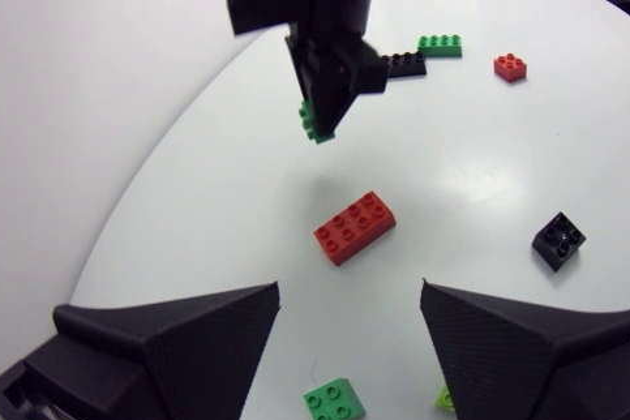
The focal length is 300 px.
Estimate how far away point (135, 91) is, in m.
0.48
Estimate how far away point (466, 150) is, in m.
0.27
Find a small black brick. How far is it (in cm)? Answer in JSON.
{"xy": [557, 240], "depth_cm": 17.8}
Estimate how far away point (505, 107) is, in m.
0.28
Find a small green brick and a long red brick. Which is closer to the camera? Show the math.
Small green brick: at (334, 405), depth ≈ 17.3 cm
Long red brick: at (355, 227), depth ≈ 24.3 cm
Comparison: 17.3 < 24.3
Closer to the camera: small green brick
